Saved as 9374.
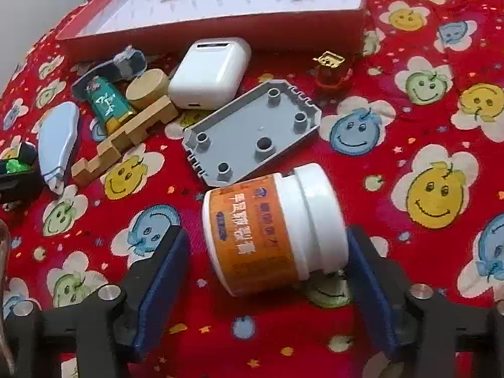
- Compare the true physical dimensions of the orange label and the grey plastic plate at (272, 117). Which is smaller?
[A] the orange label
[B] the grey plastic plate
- A
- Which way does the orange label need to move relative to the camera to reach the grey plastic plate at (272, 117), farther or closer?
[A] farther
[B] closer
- A
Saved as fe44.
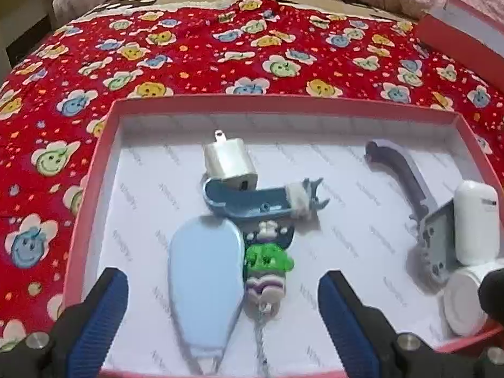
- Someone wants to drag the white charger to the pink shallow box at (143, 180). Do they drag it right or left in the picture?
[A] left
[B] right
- A
